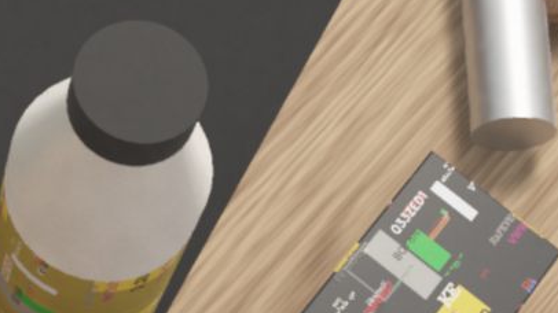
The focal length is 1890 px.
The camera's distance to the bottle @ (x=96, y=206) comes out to 43.5 cm.
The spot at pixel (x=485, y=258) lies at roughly 54.5 cm from the camera.
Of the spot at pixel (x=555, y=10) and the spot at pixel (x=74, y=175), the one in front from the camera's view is the spot at pixel (x=74, y=175).
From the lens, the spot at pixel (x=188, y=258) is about 56.8 cm away.
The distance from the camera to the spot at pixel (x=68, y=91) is 42.2 cm.
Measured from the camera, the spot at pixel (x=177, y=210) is 44.6 cm away.
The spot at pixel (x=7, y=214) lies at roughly 46.5 cm from the camera.
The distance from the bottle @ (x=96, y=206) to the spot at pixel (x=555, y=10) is 22.8 cm.
